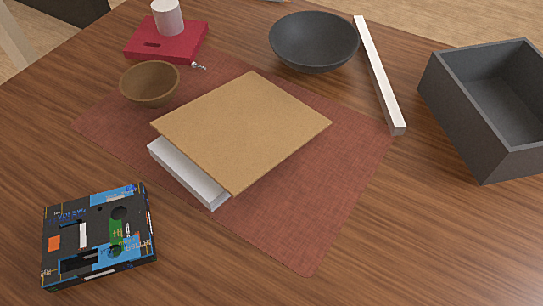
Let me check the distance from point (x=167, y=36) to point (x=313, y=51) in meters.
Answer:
0.246
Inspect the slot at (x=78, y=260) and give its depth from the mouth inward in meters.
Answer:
0.018
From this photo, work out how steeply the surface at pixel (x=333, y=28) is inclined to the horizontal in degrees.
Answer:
56
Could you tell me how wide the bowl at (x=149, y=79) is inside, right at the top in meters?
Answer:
0.077
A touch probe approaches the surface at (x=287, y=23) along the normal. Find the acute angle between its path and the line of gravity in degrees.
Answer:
64
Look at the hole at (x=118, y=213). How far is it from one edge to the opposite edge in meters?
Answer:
0.018
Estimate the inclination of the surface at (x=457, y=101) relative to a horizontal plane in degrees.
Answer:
90
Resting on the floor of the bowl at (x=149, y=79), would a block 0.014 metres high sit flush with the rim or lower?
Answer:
yep
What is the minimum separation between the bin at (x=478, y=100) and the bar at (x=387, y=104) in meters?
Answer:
0.048
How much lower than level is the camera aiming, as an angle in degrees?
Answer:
53
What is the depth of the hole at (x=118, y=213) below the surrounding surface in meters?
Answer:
0.006
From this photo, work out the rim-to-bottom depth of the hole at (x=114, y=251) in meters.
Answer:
0.006
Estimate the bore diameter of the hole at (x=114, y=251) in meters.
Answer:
0.016
